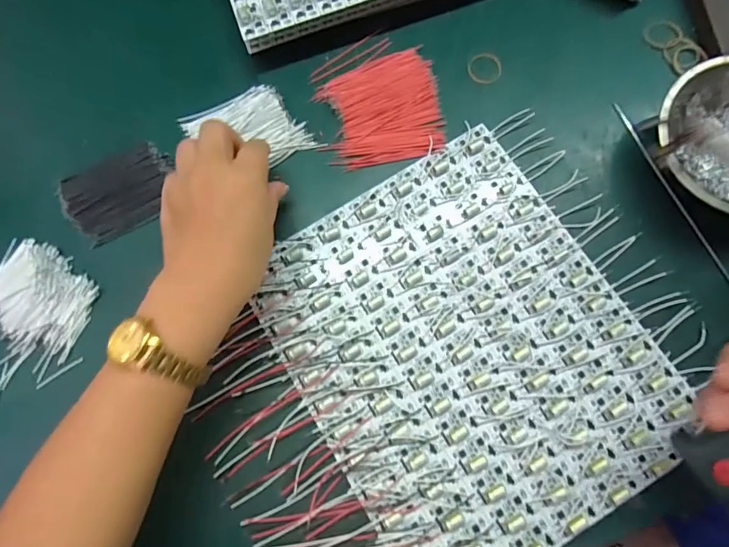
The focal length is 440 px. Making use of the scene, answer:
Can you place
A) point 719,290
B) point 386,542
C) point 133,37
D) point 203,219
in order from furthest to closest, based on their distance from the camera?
point 133,37
point 719,290
point 386,542
point 203,219

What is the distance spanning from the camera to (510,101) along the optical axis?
1.259 feet

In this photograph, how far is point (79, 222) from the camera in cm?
36.4

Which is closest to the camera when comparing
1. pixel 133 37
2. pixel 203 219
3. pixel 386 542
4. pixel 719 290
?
pixel 203 219

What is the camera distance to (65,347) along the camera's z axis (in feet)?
1.142

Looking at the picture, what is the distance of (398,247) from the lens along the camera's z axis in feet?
1.152

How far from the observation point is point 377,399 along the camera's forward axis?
326 mm

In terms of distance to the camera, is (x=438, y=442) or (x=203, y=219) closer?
(x=203, y=219)

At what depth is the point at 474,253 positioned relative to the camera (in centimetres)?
34.7

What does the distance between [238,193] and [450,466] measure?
23.6 cm

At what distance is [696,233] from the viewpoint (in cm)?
34.6

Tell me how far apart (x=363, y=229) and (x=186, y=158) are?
13.9cm

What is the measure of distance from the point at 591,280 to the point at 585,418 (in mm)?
102

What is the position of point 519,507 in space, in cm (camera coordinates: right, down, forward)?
(10.7, 16.1, 30.5)

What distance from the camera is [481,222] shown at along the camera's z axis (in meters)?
0.352

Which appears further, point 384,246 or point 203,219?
point 384,246

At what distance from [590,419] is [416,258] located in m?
0.170

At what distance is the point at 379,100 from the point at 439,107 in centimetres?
5.2

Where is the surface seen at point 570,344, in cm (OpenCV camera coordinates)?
(15.2, 5.2, 32.8)

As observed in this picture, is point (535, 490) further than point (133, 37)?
No

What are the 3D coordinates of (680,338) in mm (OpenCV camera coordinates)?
(231, 47, 324)

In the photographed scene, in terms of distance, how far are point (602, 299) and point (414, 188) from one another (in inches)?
6.54

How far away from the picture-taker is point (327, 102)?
0.382 metres
